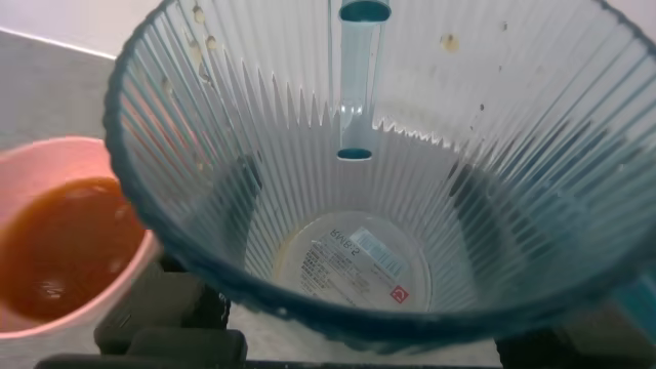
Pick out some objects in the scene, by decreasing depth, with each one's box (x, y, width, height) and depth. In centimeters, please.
brown liquid: [0, 178, 145, 144]; 27.3 cm
pink bowl: [0, 137, 157, 202]; 25.5 cm

